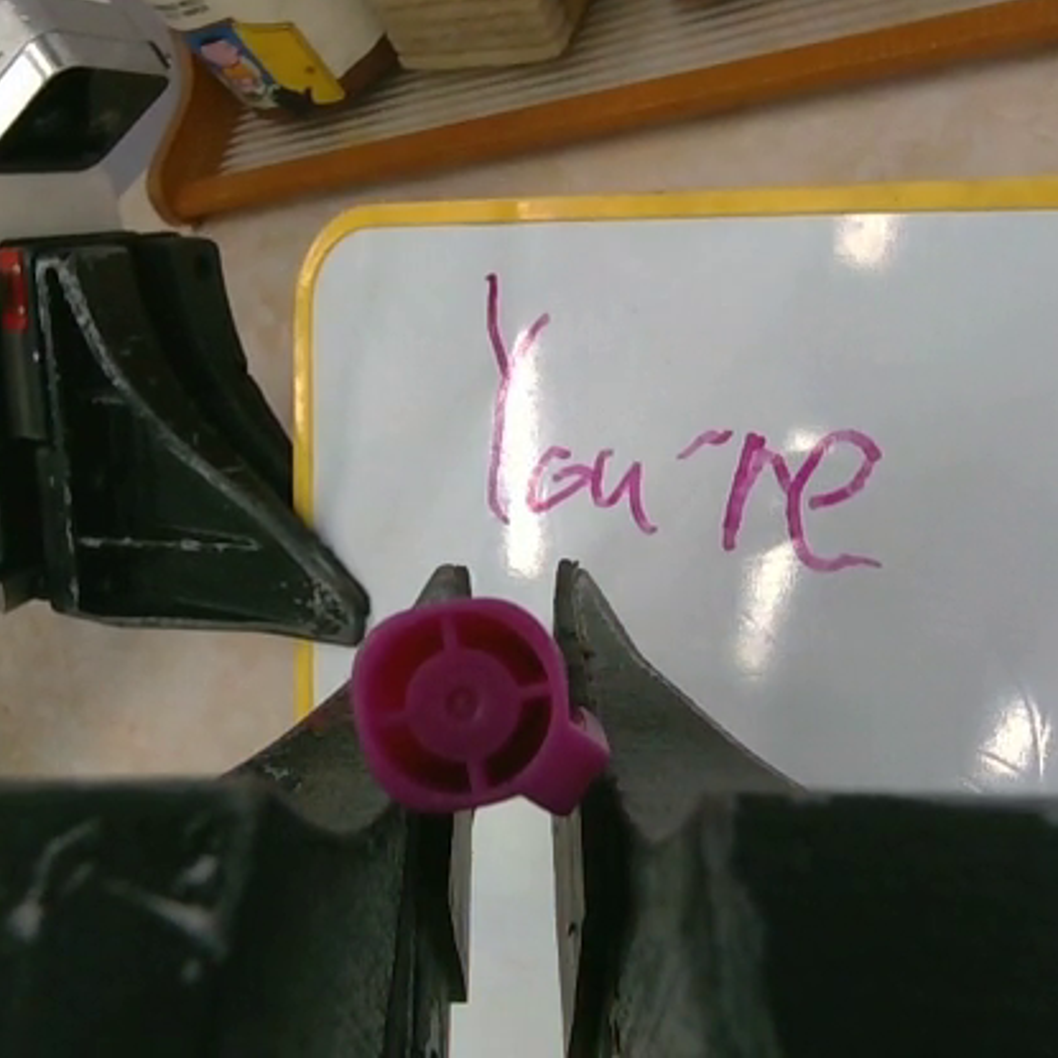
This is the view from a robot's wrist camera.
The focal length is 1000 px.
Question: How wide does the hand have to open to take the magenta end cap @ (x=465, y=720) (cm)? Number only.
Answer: 1.7

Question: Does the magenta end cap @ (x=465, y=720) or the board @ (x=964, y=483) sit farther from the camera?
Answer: board

